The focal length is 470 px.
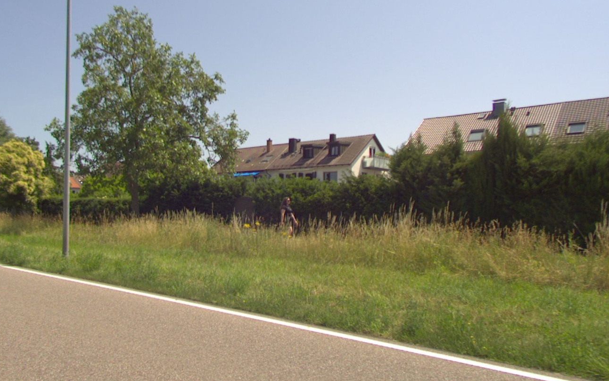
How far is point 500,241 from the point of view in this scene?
8.93 m

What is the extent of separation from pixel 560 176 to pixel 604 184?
42.5 inches

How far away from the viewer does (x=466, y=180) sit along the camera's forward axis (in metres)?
16.7

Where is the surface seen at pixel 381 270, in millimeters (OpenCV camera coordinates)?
(1451, 1512, 9405)

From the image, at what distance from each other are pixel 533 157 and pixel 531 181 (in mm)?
881

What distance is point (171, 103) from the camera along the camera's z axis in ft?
69.1

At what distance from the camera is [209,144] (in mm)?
24402

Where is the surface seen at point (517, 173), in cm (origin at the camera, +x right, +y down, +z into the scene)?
(662, -52, 1584)

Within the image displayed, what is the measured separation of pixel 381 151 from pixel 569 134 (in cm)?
4290

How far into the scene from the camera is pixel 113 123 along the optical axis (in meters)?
26.0

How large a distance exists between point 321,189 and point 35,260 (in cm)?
1193

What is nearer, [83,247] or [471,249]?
[471,249]

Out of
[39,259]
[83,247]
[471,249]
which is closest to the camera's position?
[471,249]

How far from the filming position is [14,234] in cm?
1826

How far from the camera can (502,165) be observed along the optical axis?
52.5 feet

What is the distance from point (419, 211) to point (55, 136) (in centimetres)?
1648

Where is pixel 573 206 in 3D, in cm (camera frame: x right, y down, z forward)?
(762, 44, 1466)

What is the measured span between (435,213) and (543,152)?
3.67m

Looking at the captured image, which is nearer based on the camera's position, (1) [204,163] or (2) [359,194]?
(2) [359,194]

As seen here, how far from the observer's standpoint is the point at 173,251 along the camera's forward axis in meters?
12.4

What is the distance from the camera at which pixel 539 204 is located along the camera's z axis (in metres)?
15.2

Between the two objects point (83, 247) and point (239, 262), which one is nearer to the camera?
point (239, 262)

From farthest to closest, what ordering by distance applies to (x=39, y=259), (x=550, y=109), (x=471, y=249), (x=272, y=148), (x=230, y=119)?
(x=272, y=148) → (x=550, y=109) → (x=230, y=119) → (x=39, y=259) → (x=471, y=249)
